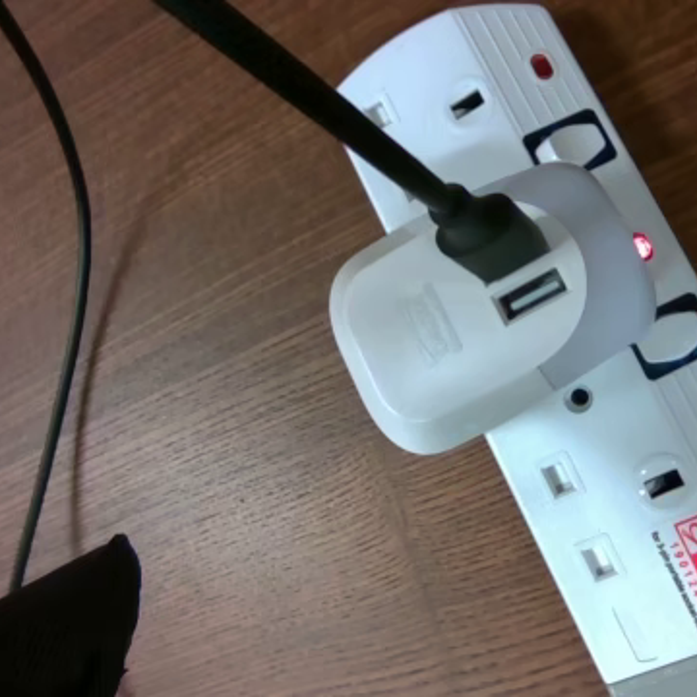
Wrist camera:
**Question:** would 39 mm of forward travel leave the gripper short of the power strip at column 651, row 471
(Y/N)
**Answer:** Y

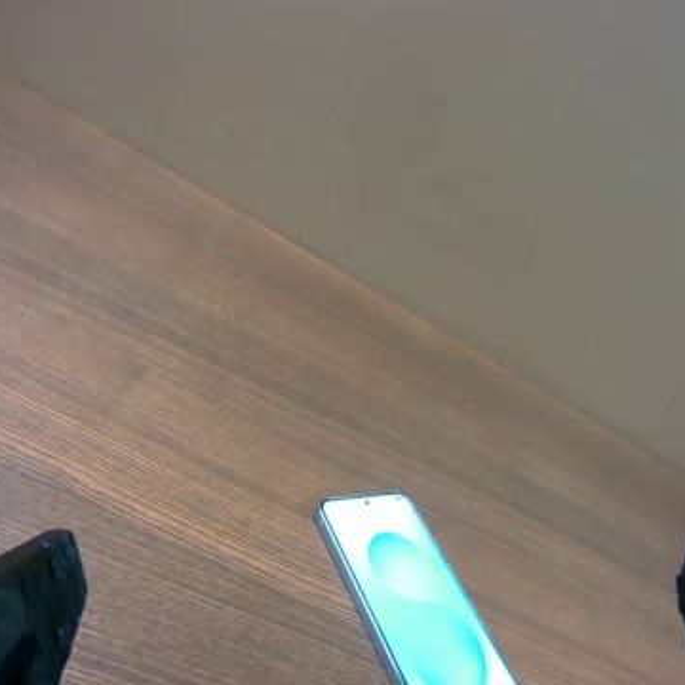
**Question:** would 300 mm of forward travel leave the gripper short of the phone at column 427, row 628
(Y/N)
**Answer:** N

